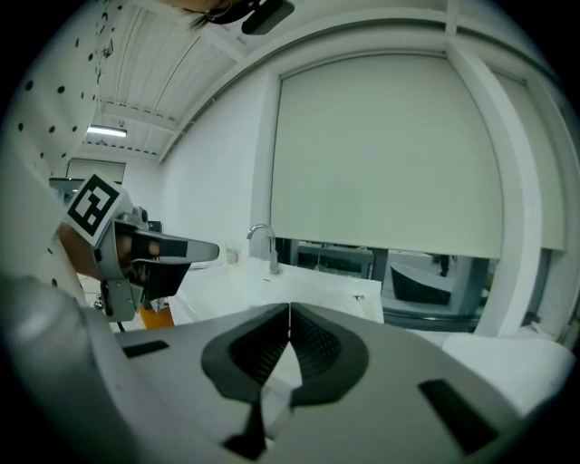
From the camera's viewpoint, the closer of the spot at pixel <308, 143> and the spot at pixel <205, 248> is the spot at pixel <205, 248>.
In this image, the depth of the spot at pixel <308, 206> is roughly eight hundred fifty-one millimetres.
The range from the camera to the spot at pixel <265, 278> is six hundred sixty-eight millimetres.
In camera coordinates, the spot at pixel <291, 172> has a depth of nine hundred four millimetres.
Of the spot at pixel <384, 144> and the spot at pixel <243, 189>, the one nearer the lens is the spot at pixel <384, 144>.
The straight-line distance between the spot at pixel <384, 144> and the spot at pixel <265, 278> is nine hundred eighty-four millimetres.
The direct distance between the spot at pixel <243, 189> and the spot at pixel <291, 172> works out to three hundred fifty-three millimetres.
